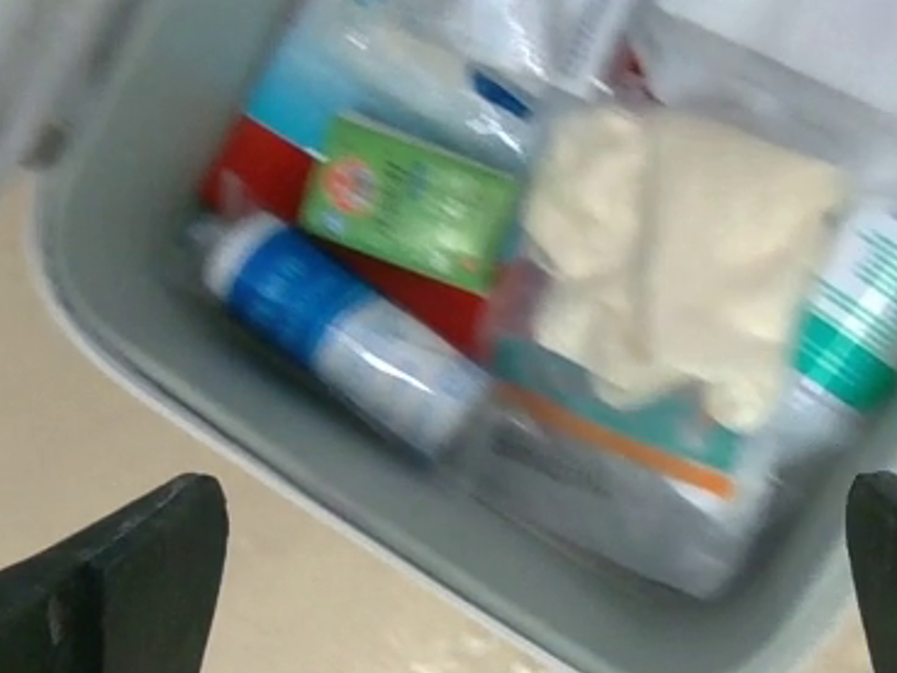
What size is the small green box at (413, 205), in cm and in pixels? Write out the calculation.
True span ~ 5.8 cm
Endpoints: (316, 168), (505, 240)
Span in pixels = sqrt((505 - 316)**2 + (240 - 168)**2) = 202 px
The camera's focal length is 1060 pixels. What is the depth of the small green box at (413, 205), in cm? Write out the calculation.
Depth = focal length * true span / span in pixels = 1060 * 5.8 / 202 = 30.4 cm
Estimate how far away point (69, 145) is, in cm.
26.3
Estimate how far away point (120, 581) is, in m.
0.112
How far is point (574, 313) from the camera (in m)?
0.293
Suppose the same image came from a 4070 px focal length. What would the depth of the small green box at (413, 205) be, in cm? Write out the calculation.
Depth = focal length * true span / span in pixels = 4070 * 5.8 / 202 = 116.9 cm
